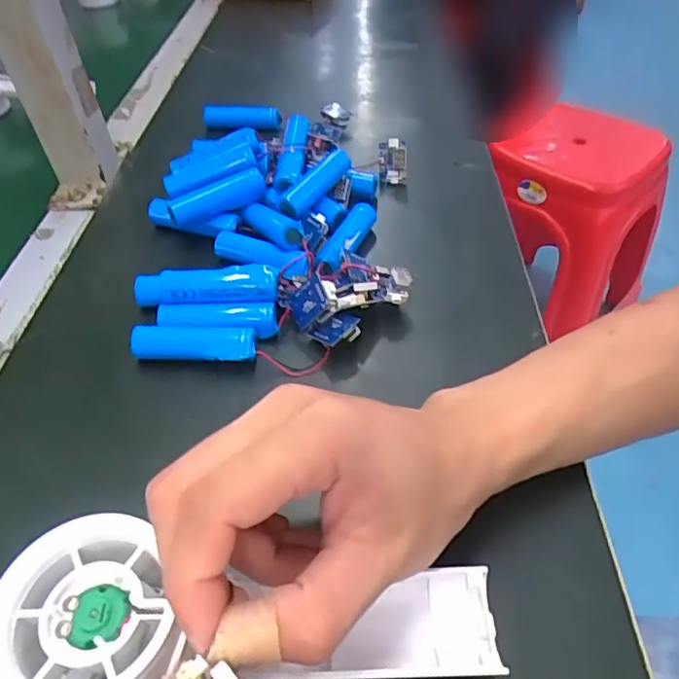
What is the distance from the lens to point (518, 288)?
0.342 m

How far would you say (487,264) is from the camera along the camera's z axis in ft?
1.169

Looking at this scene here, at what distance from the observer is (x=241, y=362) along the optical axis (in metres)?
0.305

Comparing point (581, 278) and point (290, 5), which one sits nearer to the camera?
point (290, 5)

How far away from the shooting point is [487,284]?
1.143 feet

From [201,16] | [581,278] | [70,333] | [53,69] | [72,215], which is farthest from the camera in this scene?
[581,278]

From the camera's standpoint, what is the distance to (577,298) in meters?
1.216

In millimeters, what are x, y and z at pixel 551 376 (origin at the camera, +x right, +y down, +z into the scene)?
(95, 17, 254)

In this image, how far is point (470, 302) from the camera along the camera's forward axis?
1.137 ft

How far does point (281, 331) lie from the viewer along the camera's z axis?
32.7cm

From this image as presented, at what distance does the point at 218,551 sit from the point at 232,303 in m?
0.185

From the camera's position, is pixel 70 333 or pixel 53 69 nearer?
pixel 70 333

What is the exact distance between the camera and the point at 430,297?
1.163ft

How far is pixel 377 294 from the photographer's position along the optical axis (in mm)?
325

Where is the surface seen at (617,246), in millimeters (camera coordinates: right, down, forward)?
(542, -181, 1104)

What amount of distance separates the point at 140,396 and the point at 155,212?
155 mm

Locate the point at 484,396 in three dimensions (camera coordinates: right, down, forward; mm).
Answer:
(62, 24, 243)

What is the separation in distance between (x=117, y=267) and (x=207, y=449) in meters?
0.249

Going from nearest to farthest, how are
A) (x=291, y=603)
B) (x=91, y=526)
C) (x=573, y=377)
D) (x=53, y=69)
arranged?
(x=291, y=603) → (x=91, y=526) → (x=573, y=377) → (x=53, y=69)

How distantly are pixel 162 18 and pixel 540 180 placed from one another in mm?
672

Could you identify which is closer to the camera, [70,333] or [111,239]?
[70,333]

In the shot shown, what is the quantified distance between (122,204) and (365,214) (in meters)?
0.191

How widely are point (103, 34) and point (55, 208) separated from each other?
63.5 cm
